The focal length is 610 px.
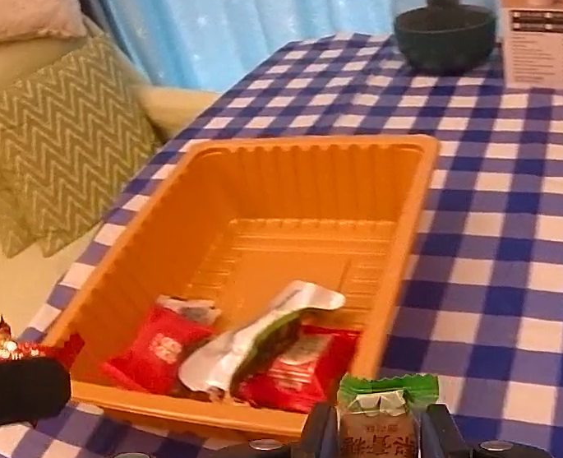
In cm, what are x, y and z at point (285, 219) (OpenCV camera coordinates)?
(0.3, -0.8, 52.3)

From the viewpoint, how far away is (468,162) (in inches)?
20.82

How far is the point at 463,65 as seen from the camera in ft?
2.260

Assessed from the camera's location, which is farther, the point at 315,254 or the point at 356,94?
the point at 356,94

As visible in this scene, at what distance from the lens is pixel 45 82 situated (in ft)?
4.190

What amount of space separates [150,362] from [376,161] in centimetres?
22.9

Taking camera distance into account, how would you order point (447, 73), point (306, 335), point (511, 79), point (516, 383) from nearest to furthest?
point (516, 383) → point (306, 335) → point (511, 79) → point (447, 73)

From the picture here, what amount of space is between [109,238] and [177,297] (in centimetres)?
13.0

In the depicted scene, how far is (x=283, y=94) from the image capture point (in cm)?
75.6

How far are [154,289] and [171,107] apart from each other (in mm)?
1010

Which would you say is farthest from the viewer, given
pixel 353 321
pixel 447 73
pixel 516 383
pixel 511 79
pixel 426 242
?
pixel 447 73

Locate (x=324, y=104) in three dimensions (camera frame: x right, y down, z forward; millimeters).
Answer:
(47, -143, 698)

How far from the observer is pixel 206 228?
515 millimetres

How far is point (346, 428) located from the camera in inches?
5.36

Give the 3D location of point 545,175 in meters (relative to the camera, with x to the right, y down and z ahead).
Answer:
(0.220, -0.047, 0.483)

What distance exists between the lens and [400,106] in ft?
2.150

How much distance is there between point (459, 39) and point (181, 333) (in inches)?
19.20

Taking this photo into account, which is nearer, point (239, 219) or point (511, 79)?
point (239, 219)

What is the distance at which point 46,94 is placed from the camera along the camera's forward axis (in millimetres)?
1270

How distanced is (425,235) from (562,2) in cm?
31.4

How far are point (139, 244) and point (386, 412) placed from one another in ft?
1.115

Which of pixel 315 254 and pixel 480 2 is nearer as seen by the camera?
pixel 315 254

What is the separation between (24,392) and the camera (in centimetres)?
16.1
